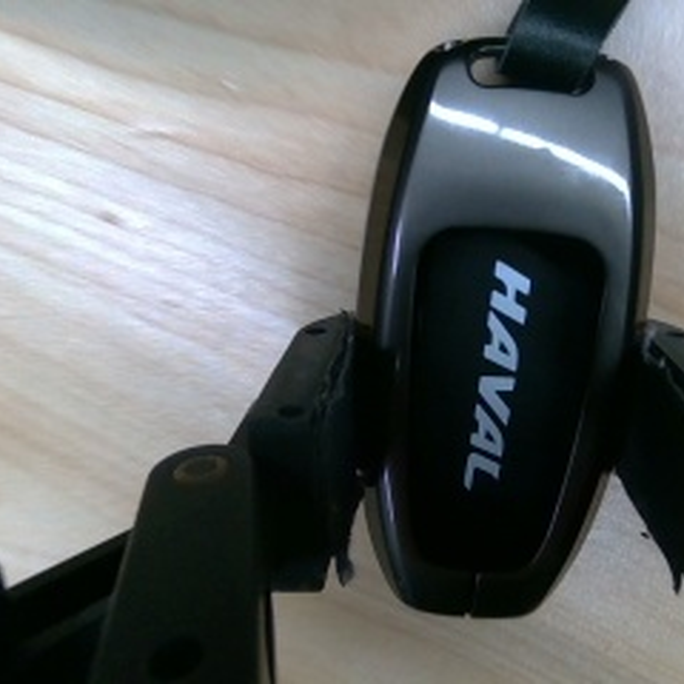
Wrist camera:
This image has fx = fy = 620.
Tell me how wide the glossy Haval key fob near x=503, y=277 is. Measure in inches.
approximately 1.4 in
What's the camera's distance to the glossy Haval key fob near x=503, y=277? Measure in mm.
approximately 76 mm
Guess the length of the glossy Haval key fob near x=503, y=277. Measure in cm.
approximately 7.2 cm
